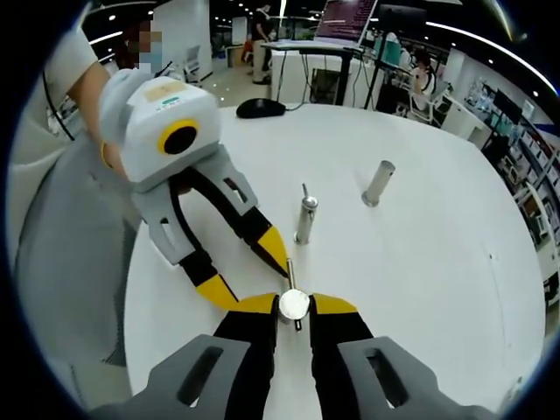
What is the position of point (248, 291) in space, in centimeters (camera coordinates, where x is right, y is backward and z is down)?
(-4.0, -16.6, 7.6)

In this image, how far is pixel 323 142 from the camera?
0.320m

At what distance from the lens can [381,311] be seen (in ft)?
0.511

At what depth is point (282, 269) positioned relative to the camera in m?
0.151

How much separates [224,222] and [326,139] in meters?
0.241

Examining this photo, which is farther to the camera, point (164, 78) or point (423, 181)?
point (423, 181)

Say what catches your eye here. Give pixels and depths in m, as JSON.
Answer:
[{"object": "black mouse", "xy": [261, 108], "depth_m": 0.357}]

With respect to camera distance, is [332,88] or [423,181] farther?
[332,88]

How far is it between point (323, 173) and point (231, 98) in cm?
276.3

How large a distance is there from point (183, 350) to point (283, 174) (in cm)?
24.4

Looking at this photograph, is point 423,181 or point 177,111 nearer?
point 177,111

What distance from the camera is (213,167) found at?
14.0 centimetres

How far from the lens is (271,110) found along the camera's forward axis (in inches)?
14.34

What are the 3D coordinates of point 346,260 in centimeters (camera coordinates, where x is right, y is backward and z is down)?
(6.3, -19.1, 5.1)

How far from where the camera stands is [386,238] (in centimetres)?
20.8

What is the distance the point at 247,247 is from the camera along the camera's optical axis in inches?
7.65

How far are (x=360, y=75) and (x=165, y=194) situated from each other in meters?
2.061

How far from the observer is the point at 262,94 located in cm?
239.3
